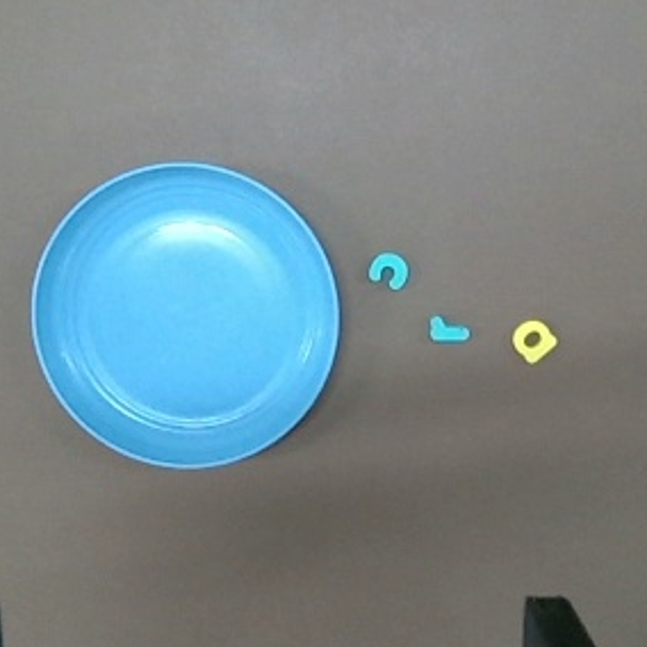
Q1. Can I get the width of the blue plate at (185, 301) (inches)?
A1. about 7.8 inches

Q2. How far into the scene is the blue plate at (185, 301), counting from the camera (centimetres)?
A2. about 58.5 centimetres

